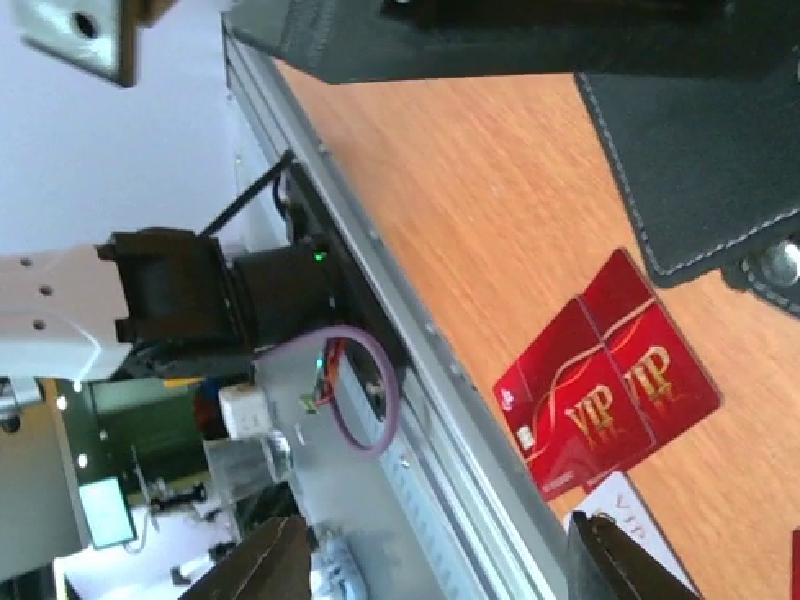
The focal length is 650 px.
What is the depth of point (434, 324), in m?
0.337
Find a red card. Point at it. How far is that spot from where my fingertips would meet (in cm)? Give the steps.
Where the fingertips would meet: pixel (437, 550), depth ≈ 9.5 cm
Red card: pixel (575, 420), depth ≈ 23.0 cm
Forward = object depth - fingertip depth = 23.0 - 9.5 = 13.5 cm
Right of the fingertips ≈ 5.0 cm
Down from the fingertips ≈ 0.1 cm
Straight-line distance = √(forward² + right² + down²) = √(13.5² + 5.0² + 0.1²) = 14.4 cm
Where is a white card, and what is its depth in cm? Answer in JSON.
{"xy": [614, 497], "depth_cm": 22.1}
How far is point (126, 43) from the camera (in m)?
0.078
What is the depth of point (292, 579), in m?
0.090
